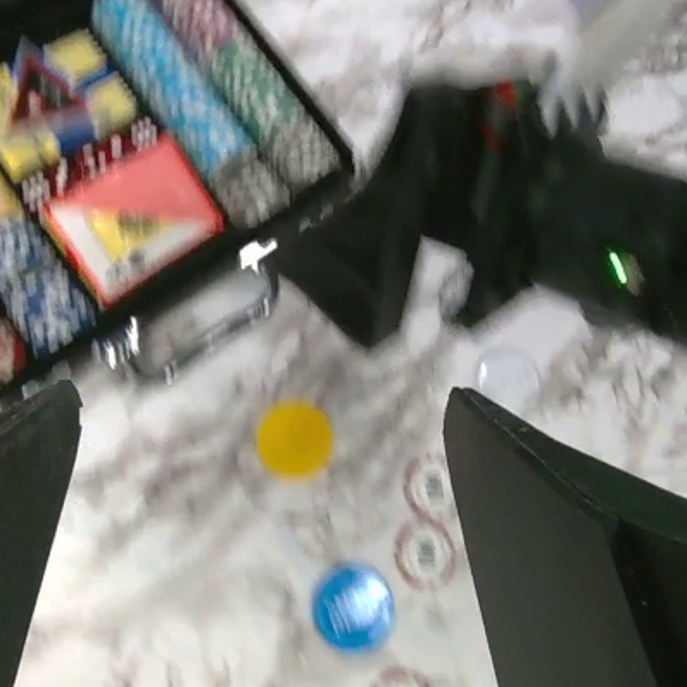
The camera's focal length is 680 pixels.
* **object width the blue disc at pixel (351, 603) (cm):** 5.2
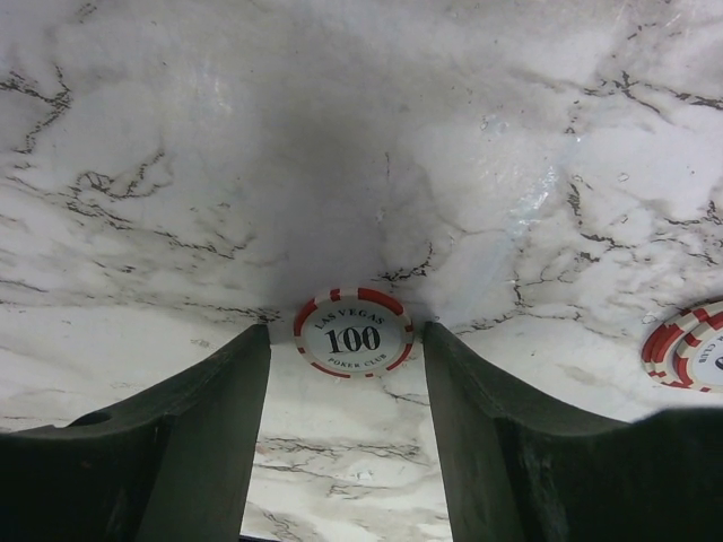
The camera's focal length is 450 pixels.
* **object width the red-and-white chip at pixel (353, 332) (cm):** 4.0
